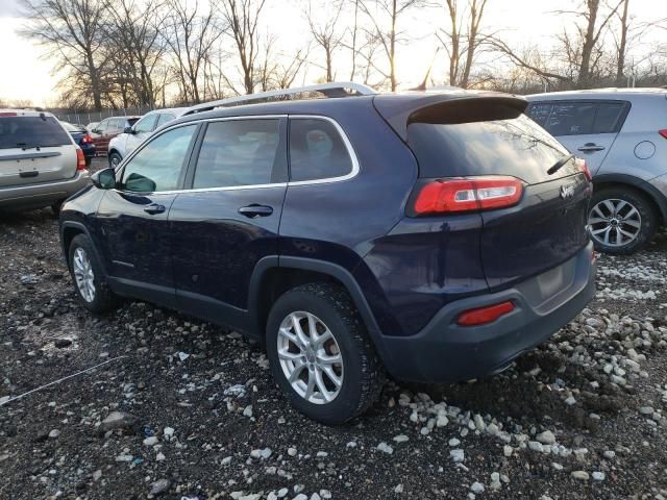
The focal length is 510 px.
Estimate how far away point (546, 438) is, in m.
2.572
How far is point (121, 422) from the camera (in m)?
2.944
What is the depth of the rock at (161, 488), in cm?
243.0
